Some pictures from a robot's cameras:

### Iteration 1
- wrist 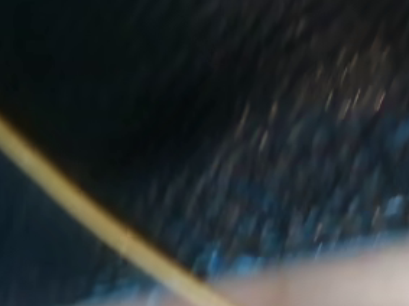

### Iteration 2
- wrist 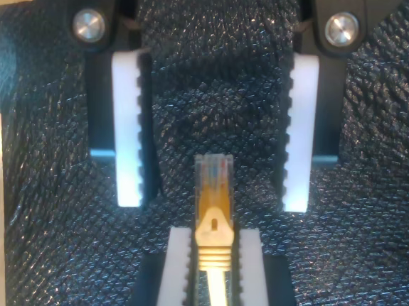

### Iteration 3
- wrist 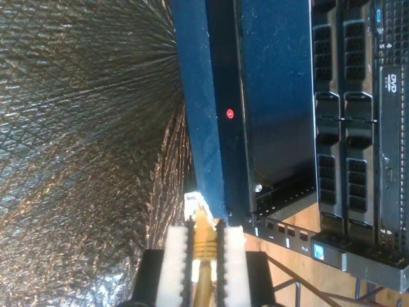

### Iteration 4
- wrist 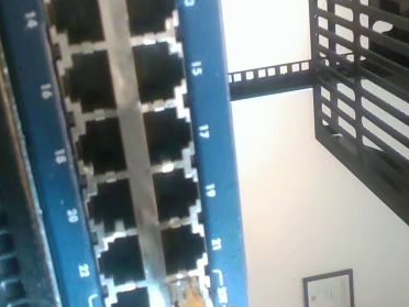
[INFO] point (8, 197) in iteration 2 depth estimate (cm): 44.3
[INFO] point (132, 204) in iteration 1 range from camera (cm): 36.9
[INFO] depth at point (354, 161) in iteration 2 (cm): 40.5
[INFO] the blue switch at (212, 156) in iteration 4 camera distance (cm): 14.7
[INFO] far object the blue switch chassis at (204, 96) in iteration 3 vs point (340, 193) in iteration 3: blue switch chassis at (204, 96) in iteration 3
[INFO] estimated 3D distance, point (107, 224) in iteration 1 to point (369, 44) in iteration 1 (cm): 13.1
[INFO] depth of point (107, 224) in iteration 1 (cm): 36.9
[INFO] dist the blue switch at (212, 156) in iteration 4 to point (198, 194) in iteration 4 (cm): 0.9
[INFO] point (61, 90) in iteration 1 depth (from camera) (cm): 37.6
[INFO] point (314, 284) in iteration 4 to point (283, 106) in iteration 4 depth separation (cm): 78.4
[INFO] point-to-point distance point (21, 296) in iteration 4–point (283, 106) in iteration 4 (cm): 318.1
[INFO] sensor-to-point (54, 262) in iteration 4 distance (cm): 14.7
